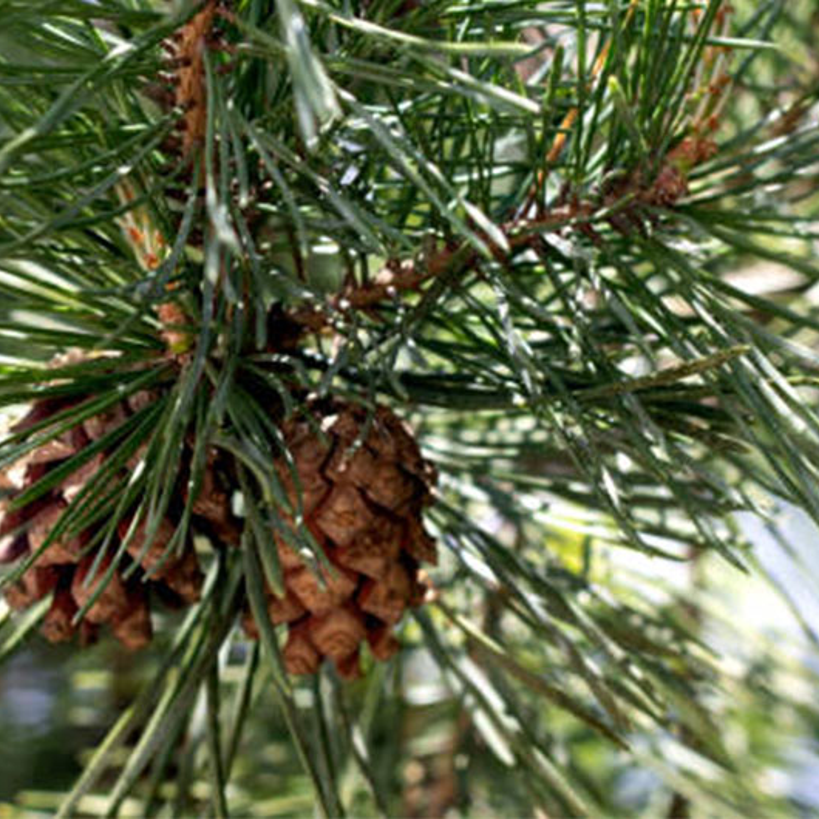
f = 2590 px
**The small pine cone at (87, 547) is how far from the camera?**
18.0 inches

**For my lab report, what is the width of the hanging pine cone at (351, 535)?**
1.1 inches

**Any idea how wide the small pine cone at (87, 547) is?**
1.8 inches

**Guess how far the hanging pine cone at (351, 535) is from the lens.**
18.4 inches

